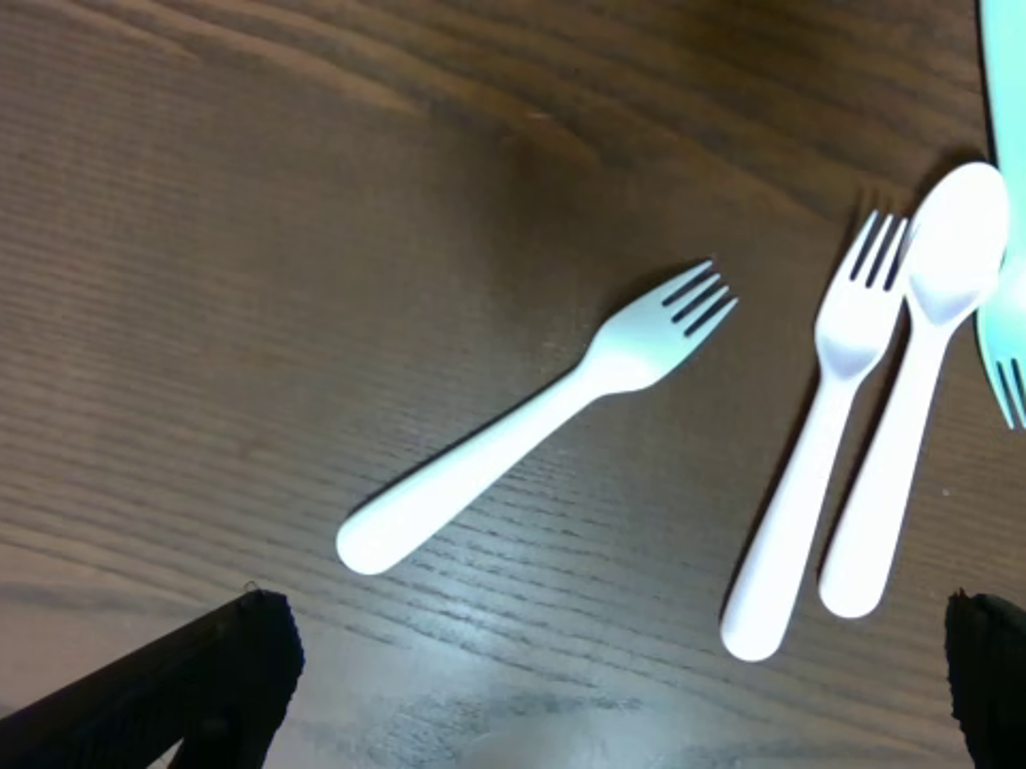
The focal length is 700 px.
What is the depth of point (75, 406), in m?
0.229
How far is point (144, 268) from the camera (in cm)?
22.6
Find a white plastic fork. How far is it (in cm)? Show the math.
Position in the image: (858, 312)
Endpoints: (735, 657), (892, 218)
Apparent size = sqrt((892 - 735)^2 + (657 - 218)^2) = 466 px
Physical size: about 16.2 cm
Depth = focal length * physical size / apparent size = 700 * 16.2 / 466 = 24.3 cm
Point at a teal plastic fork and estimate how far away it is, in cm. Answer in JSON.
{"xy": [1009, 321], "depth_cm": 23.9}
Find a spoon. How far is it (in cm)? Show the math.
Position in the image: (958, 238)
Endpoints: (860, 615), (978, 162)
Apparent size = sqrt((978 - 860)^2 + (615 - 162)^2) = 468 px
Physical size: about 16.0 cm
Depth = focal length * physical size / apparent size = 700 * 16.0 / 468 = 23.9 cm
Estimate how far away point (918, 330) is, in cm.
23.6
